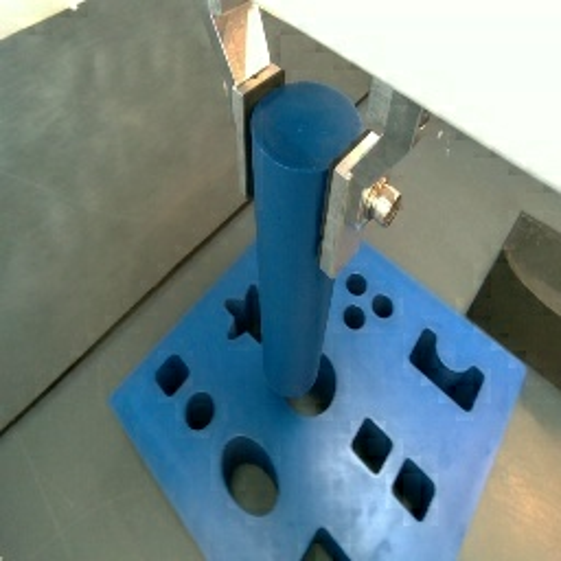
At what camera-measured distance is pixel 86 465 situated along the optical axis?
0.278 meters

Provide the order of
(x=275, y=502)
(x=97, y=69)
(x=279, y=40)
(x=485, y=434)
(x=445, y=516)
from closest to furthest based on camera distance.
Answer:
(x=445, y=516) → (x=485, y=434) → (x=275, y=502) → (x=97, y=69) → (x=279, y=40)

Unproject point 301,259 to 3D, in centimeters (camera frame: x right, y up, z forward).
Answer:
(1.1, 0.7, 13.9)

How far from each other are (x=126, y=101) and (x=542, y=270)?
0.439 meters

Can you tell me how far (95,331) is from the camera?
0.323 metres

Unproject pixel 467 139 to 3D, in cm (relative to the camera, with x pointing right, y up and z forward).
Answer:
(26.6, 14.8, 46.7)

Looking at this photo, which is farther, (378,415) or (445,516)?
(378,415)

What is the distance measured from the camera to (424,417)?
0.789 ft

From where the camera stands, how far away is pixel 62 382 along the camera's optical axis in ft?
1.026

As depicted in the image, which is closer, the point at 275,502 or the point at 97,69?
the point at 275,502

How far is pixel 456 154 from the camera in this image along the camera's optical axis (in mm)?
452

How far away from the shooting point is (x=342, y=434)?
0.776ft

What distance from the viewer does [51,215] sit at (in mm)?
304

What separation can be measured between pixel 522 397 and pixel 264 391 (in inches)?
8.98

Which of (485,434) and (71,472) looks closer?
(485,434)

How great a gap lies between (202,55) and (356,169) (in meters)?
0.332

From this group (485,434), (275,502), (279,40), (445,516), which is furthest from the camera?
(279,40)

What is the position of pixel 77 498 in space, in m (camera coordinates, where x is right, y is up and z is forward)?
(-0.154, -0.127, 0.266)

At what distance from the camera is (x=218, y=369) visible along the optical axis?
26.2 centimetres

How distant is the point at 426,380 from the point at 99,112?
0.337m

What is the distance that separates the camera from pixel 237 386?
0.835 feet

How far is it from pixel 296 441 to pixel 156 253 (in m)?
0.209

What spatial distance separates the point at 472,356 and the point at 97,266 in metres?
0.330
